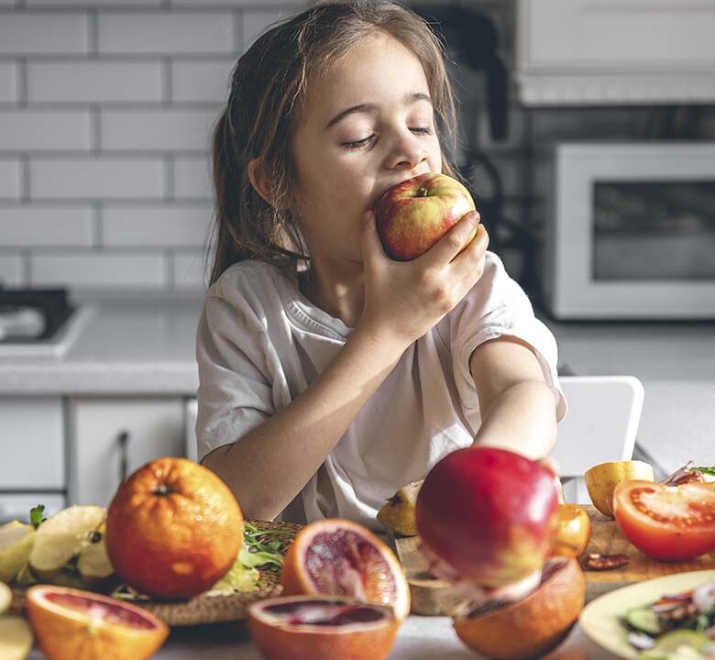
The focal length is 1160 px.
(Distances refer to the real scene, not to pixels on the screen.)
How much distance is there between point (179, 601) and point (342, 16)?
74 cm

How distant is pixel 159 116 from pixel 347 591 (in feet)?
6.54

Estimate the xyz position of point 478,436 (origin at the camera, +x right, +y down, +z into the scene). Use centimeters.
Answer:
(9, 8, 90)

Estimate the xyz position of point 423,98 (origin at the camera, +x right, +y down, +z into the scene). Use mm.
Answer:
(67, -235, 1182)

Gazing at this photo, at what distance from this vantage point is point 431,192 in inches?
43.2

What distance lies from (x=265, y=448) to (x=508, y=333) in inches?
10.5

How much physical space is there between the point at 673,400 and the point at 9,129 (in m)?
1.57

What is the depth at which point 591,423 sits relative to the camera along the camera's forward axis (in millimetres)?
1419

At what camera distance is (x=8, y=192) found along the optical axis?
258 cm

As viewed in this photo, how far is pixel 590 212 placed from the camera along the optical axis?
2.27m

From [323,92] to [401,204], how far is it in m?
0.18

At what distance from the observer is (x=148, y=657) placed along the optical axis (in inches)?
27.7

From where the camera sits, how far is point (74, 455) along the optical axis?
200 centimetres

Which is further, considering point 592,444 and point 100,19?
point 100,19

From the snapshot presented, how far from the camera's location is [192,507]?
73 centimetres

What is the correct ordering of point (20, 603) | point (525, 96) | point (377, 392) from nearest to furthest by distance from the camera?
point (20, 603) → point (377, 392) → point (525, 96)

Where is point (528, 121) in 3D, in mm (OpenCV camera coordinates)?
(382, -466, 2604)

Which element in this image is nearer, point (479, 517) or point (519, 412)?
point (479, 517)

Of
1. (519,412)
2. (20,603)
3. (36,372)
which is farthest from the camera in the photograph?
(36,372)

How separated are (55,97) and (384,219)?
1.65 metres

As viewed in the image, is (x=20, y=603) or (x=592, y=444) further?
(x=592, y=444)

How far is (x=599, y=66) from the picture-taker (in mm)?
2240

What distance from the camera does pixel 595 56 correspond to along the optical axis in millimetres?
2234
